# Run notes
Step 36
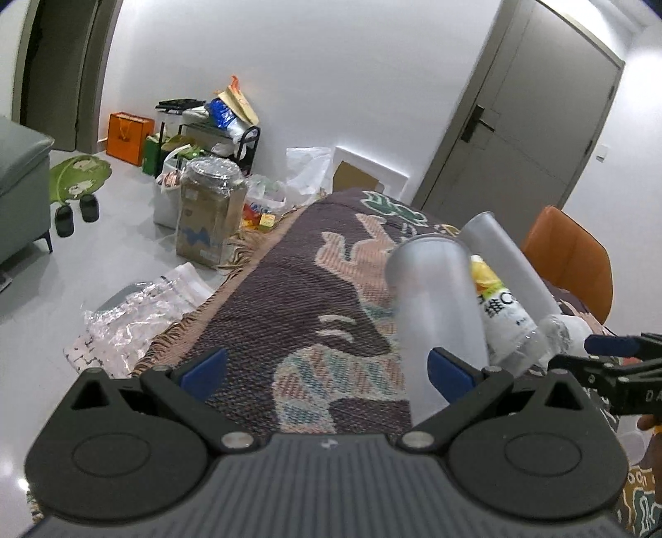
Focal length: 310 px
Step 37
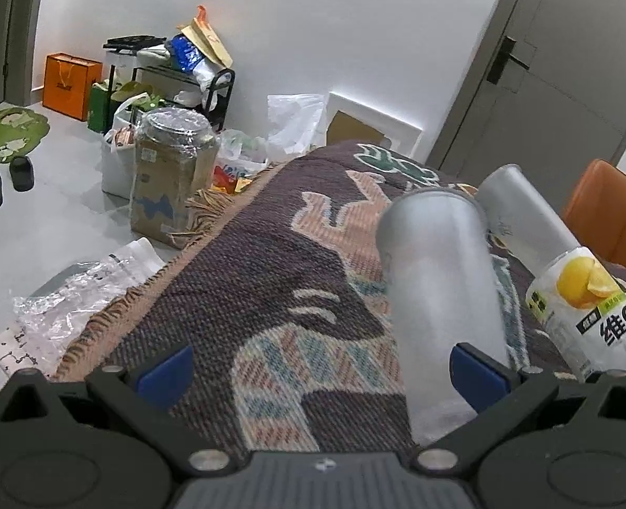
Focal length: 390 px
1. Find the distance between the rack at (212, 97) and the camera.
1612 mm
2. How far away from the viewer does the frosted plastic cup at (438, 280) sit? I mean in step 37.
209 mm
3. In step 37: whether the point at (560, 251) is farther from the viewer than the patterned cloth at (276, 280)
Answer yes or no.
Yes
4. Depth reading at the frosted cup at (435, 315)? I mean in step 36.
203 mm
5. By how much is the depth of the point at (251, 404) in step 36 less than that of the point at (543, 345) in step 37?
125 mm
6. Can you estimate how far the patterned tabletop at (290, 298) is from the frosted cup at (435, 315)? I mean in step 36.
115 mm
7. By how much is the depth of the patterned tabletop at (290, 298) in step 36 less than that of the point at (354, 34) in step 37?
1269 mm
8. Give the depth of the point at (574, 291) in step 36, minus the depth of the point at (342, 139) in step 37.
-944 mm
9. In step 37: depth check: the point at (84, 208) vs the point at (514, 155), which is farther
The point at (514, 155)
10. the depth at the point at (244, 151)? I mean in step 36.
1639 mm
